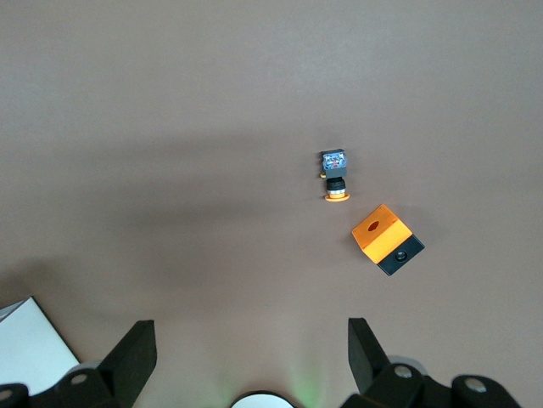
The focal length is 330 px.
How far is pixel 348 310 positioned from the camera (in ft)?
1.999

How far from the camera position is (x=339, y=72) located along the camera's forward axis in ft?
1.561

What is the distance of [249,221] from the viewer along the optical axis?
1.806ft

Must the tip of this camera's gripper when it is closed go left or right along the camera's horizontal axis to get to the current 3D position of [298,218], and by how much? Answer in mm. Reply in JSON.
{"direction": "right", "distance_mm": 52}

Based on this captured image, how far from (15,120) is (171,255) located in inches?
12.40

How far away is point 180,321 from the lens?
2.016ft

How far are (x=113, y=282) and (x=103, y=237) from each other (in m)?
0.088

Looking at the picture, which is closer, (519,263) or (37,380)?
(37,380)

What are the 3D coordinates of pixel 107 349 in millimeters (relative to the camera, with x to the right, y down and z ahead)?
(-323, 280, 633)

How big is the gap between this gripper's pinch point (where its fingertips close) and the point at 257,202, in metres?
0.382

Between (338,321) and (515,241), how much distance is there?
0.341 m

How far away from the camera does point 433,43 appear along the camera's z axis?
463 millimetres

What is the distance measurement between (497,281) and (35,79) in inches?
32.73

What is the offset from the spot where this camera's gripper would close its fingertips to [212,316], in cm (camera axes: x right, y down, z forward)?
(-10.3, 14.7, 44.7)

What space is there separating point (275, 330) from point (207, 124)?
0.394 metres

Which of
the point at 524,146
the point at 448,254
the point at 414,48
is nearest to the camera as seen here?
the point at 414,48

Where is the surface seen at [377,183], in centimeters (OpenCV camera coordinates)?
(16.8, -3.6, 53.0)

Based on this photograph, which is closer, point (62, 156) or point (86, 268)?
point (62, 156)

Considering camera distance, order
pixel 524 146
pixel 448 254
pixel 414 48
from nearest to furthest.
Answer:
1. pixel 414 48
2. pixel 524 146
3. pixel 448 254

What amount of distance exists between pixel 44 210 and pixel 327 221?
0.473 meters

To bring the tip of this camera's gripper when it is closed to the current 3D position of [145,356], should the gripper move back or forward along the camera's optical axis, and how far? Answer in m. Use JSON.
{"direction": "back", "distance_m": 0.027}

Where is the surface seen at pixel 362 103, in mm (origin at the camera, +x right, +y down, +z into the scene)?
(133, -152, 490)

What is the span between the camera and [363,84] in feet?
1.578

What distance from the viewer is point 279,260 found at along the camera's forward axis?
1.884ft

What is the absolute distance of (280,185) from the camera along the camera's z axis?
0.530m

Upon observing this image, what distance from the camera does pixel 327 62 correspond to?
471 millimetres
